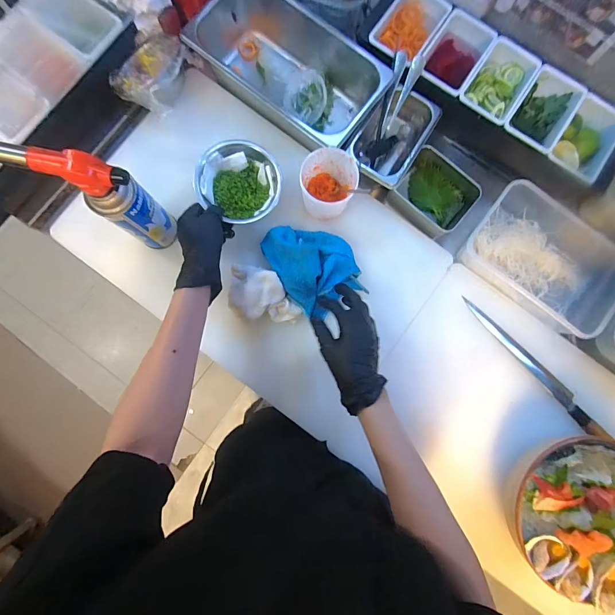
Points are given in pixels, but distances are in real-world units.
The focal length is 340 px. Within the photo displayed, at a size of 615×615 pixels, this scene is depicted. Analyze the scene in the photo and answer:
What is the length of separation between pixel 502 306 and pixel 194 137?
653 millimetres

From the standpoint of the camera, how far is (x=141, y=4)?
597 mm

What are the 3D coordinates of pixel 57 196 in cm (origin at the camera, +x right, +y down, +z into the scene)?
(-47.4, -21.1, 65.2)

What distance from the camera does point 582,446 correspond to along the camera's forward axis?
0.524 meters

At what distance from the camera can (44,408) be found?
1756mm

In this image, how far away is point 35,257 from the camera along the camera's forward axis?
5.555ft

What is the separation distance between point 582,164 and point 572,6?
0.246 metres

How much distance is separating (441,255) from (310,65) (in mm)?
447

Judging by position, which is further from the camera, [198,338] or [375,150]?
[375,150]

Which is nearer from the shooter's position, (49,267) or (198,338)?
(198,338)

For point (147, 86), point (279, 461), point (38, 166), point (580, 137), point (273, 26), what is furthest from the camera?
point (273, 26)

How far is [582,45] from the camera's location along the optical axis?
1.880 feet

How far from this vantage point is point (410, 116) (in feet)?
2.128

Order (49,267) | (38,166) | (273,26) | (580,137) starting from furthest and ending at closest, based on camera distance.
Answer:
(49,267) > (273,26) > (580,137) > (38,166)

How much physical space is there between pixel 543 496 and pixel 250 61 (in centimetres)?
90.7

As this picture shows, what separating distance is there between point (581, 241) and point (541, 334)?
18.6 cm

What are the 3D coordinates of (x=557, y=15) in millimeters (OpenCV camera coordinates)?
(409, -478, 563)

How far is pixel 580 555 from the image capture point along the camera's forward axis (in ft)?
1.643

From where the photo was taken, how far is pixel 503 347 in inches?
24.10

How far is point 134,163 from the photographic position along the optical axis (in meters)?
0.614

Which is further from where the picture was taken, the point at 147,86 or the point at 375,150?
the point at 375,150

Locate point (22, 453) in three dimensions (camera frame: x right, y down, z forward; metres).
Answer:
(-1.416, 0.724, 1.705)

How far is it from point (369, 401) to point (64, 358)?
1.988 meters
